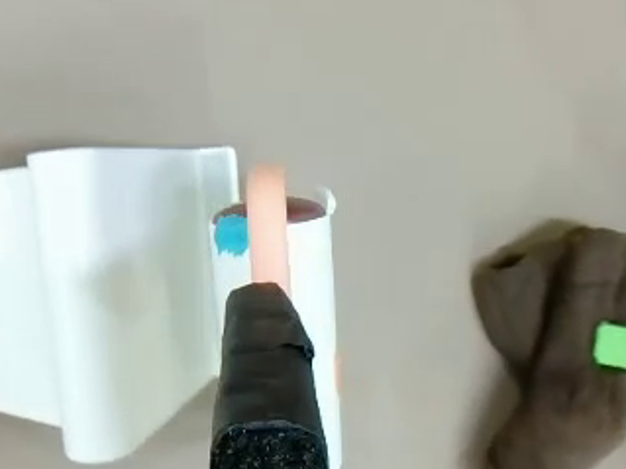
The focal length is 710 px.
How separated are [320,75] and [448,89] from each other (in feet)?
0.25

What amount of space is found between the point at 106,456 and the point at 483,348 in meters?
0.24

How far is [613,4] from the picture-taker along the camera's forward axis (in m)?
0.43

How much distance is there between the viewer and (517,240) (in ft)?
1.35

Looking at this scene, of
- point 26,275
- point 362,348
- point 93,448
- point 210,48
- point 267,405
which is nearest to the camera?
point 267,405

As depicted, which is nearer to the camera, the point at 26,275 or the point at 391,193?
the point at 26,275

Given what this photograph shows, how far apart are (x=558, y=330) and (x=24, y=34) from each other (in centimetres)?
31.8

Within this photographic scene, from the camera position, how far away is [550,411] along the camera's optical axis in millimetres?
377

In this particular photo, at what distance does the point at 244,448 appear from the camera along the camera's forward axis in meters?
0.11

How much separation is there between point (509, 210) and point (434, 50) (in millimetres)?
102

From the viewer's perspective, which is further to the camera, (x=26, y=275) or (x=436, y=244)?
(x=436, y=244)

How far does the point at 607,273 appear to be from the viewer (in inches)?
14.98

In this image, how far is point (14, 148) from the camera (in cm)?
30.3

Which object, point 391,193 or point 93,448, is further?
point 391,193

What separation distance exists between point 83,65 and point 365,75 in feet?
0.47

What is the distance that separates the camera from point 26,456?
311 mm

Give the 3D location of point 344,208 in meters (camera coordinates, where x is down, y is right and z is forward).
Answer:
(-0.014, 0.016, 0.367)

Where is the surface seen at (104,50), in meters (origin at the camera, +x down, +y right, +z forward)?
(-0.089, -0.095, 0.317)

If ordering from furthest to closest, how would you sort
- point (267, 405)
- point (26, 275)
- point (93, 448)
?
point (26, 275)
point (93, 448)
point (267, 405)

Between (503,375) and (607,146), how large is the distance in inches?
6.47

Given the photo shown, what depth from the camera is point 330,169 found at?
36.3 centimetres

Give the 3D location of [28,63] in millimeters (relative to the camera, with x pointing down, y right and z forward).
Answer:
(-82, -128, 304)

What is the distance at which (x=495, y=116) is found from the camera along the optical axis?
0.40 m
